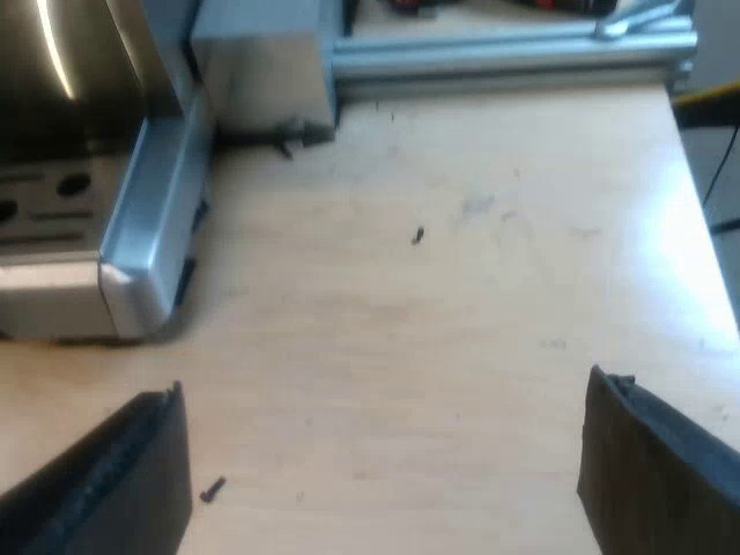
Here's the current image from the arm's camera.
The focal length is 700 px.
How far from the point at (182, 368) is the small dark screw located at (213, 490) in centimetres? Answer in JSON.
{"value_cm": 8}
How far does the camera sit from the point at (182, 368) in centimetres? Answer in JSON.
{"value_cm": 39}
What is the depth value of the small dark screw located at (213, 490) in centimetres? Answer in JSON.
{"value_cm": 34}
Out of the point at (45, 192) and the point at (360, 161), which is closer in? Answer in JSON.
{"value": "point at (45, 192)"}
Seen from the camera, which is farther off, the point at (700, 280) or the point at (478, 68)? Answer in JSON.
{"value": "point at (478, 68)"}
Estimate the distance between the camera and the point at (435, 525). Report lengths in centimetres. Answer in JSON.
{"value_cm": 32}
Tell me the distance from the viewpoint to the point at (323, 37). Report lengths in centimetres. Answer in JSON.
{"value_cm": 46}
